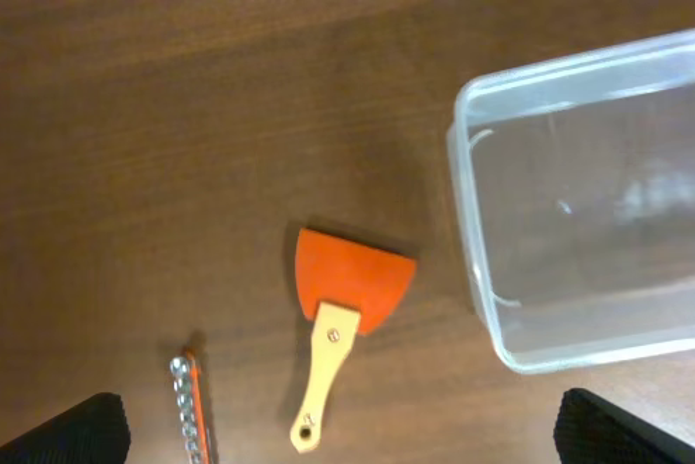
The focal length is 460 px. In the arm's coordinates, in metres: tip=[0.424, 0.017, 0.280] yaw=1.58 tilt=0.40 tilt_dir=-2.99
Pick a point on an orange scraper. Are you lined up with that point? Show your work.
Orange scraper: pixel (354, 279)
Spot straight below the gripper: (363, 276)
Error right in the picture ≈ -0.008 m
Error up in the picture ≈ -0.002 m
Picture right, in the arm's axes = (cos(yaw), sin(yaw)) = (cos(1.58), sin(1.58)) = (-0.009, 1.000)
Picture up, in the arm's axes = (-sin(yaw), cos(yaw)) = (-1.000, -0.009)
Move = error right × picture right + error up × picture up = -0.008 × (-0.009, 1.000) + (-0.002) × (-1.000, -0.009) = (0.002, -0.008) m
Goal = tip + move = (0.424, 0.017) + (0.002, -0.008) = (0.426, 0.009) m
Distance to move = √(0.002² + (-0.008)²) = 0.008 m
Lined up (within 0.02 m)? 0.008 < 0.02, so yes
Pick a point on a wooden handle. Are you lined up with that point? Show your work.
Wooden handle: pixel (336, 324)
Spot straight below the gripper: (363, 276)
Error right in the picture ≈ -0.022 m
Error up in the picture ≈ -0.039 m
Picture right, in the arm's axes = (cos(yaw), sin(yaw)) = (cos(1.58), sin(1.58)) = (-0.009, 1.000)
Picture up, in the arm's axes = (-sin(yaw), cos(yaw)) = (-1.000, -0.009)
Move = error right × picture right + error up × picture up = -0.022 × (-0.009, 1.000) + (-0.039) × (-1.000, -0.009) = (0.039, -0.022) m
Goal = tip + move = (0.424, 0.017) + (0.039, -0.022) = (0.463, -0.005) m
Distance to move = √(0.039² + (-0.022)²) = 0.045 m
Lined up (within 0.02 m)? 0.045 ≥ 0.02, so no
